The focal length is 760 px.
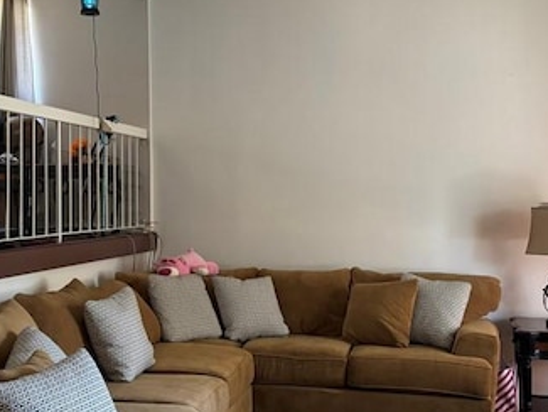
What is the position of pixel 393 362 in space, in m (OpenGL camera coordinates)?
(0.60, -0.79, -3.98)

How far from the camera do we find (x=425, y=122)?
4.90 meters

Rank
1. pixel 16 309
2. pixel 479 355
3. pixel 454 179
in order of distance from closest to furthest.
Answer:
pixel 16 309, pixel 479 355, pixel 454 179

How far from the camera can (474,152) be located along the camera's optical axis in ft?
15.9

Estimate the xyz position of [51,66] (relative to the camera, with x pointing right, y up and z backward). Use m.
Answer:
(-1.69, 1.06, -5.57)

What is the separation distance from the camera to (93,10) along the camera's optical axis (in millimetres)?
4842

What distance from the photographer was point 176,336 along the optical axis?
4128 mm

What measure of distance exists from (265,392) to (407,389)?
73cm

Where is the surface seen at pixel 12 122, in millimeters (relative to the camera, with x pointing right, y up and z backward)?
(-1600, 510, -4471)

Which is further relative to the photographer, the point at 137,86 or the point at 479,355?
the point at 137,86

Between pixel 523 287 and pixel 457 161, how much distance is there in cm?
85

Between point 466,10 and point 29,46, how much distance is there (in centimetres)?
316

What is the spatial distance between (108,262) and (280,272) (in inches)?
43.0

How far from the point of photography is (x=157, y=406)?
298cm

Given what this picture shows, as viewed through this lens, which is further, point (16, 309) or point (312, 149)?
point (312, 149)

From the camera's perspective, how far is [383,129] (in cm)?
497

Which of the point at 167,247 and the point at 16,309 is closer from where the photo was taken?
the point at 16,309

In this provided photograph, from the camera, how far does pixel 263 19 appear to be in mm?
5156

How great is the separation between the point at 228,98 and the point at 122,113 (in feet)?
2.66

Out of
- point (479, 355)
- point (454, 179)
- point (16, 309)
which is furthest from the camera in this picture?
point (454, 179)

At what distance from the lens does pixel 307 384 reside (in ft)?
13.3

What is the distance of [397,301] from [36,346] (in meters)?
2.22

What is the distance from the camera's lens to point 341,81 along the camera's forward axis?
503 cm
